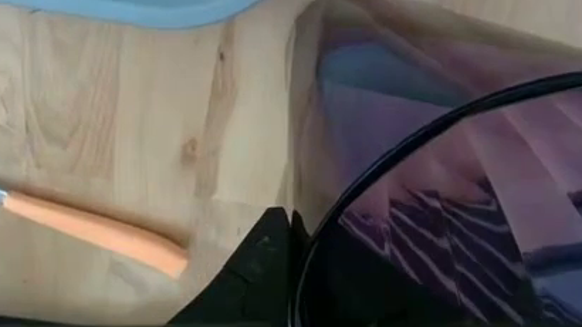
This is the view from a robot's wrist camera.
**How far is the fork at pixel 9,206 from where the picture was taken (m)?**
0.255 m

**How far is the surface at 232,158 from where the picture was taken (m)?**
0.262 m

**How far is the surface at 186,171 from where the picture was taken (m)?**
0.263 m

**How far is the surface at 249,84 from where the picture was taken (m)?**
0.239 m

